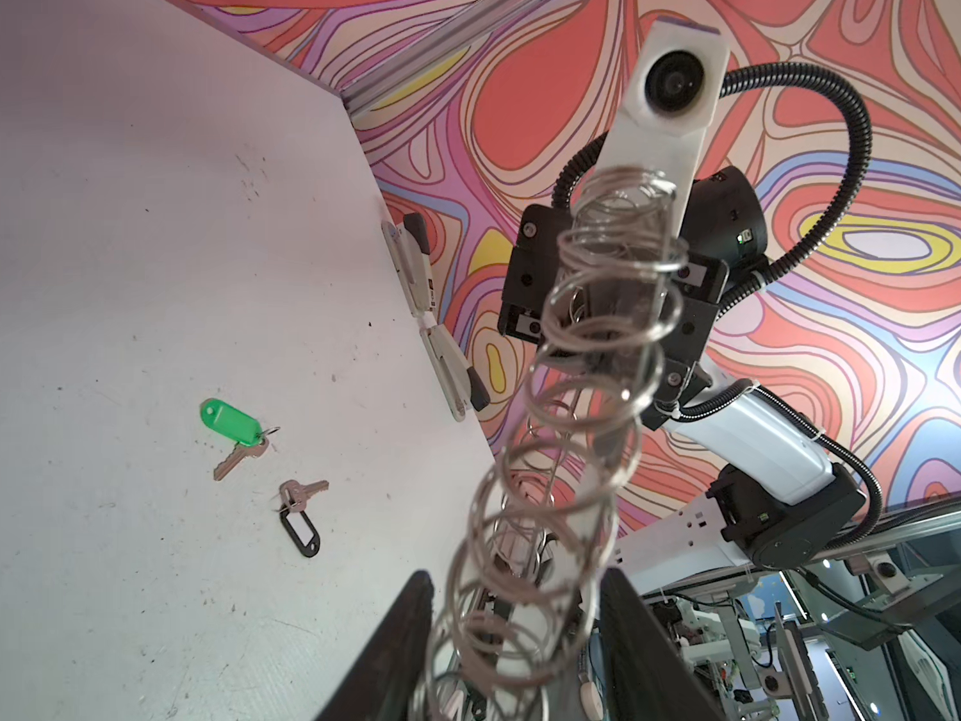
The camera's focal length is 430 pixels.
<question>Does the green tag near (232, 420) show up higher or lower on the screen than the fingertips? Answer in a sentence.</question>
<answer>In the picture, the green tag near (232, 420) appears higher than the fingertips.</answer>
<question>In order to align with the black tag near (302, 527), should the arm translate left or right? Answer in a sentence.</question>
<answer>Relative to my fingers, the black tag near (302, 527) is on my left.</answer>
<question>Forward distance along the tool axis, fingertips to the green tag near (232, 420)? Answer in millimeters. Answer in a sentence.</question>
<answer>The along-axis distance from the fingertips to the green tag near (232, 420) works out to 215 millimeters.</answer>
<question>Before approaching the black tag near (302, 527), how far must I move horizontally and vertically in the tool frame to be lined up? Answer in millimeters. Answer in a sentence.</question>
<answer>The in-plane displacement from the gripper axis to the black tag near (302, 527) amounts to 179 millimeters left and 197 millimeters down.</answer>
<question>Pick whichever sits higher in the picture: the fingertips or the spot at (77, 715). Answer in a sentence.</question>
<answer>In the picture, the fingertips appear higher than the spot at (77, 715).</answer>
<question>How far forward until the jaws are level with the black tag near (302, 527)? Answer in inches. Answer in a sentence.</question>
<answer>In the gripper's forward direction, the gap from the tips to the black tag near (302, 527) measures 7.8 inches.</answer>
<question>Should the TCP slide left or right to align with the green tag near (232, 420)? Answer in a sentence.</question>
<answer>To reach the green tag near (232, 420), the hand has to go left.</answer>
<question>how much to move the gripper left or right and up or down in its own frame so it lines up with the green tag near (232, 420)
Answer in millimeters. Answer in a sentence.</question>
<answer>The in-plane displacement from the gripper axis to the green tag near (232, 420) amounts to 221 millimeters left and 108 millimeters down.</answer>
